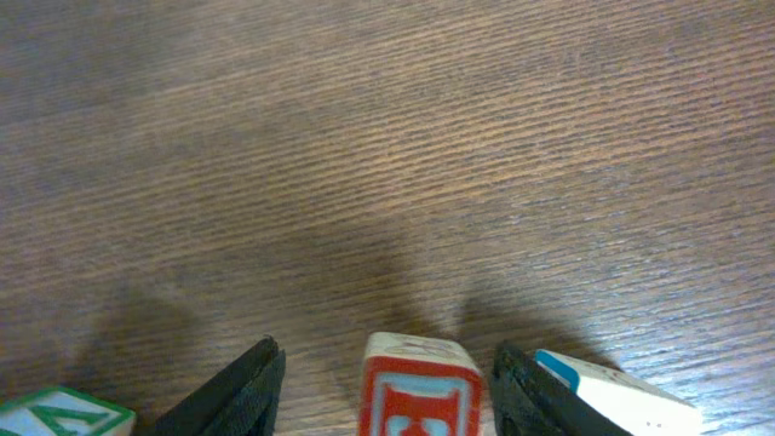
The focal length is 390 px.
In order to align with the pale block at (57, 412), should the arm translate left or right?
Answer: Left
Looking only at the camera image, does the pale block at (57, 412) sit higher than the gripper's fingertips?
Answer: No
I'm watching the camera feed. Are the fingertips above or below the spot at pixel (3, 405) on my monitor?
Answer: Above
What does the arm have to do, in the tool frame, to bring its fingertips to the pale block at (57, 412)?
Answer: Left by 9.6 centimetres / down by 2.9 centimetres / forward by 0.8 centimetres
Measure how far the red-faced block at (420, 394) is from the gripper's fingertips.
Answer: Around 1 centimetre
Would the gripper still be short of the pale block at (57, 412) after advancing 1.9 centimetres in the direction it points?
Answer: No
